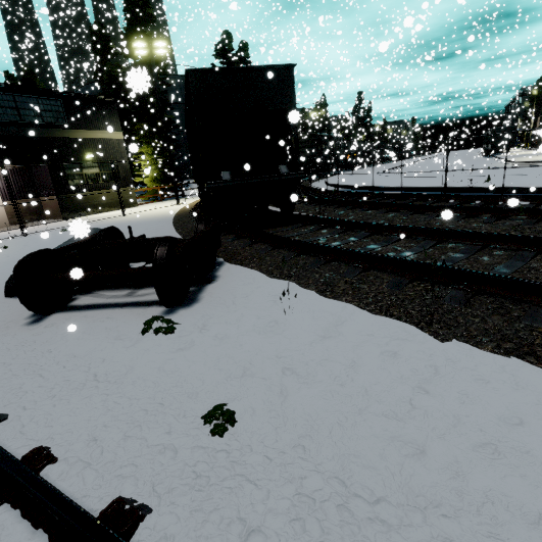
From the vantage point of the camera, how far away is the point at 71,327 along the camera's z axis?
3289 mm

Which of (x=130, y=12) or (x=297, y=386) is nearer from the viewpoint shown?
(x=297, y=386)

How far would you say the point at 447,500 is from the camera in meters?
1.77

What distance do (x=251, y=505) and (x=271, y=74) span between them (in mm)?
9611

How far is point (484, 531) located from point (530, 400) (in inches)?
46.9

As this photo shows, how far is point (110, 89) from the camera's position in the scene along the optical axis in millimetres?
32496

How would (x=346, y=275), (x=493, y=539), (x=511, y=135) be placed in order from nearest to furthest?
(x=493, y=539)
(x=346, y=275)
(x=511, y=135)

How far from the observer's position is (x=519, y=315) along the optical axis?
3.38 meters

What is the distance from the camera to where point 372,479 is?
6.32 ft

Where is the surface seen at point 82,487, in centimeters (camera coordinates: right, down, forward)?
(-112, 128, 190)

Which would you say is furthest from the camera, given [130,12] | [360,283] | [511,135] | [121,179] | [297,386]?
[511,135]

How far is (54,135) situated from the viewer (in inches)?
792

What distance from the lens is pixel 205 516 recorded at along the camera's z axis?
1.68 meters

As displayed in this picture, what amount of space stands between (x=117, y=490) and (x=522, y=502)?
7.21 feet

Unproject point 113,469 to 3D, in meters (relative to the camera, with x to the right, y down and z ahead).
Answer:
(-0.99, 1.24, 2.02)

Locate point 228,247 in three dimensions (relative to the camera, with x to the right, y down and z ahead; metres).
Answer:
(-1.06, -0.57, 7.96)

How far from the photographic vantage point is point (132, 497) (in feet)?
5.93

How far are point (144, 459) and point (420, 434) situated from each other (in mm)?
1816

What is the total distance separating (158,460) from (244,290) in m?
3.24

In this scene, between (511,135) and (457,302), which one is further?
(511,135)

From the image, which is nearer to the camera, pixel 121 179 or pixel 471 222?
pixel 471 222

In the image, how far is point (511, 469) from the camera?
192 cm

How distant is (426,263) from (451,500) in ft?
10.5
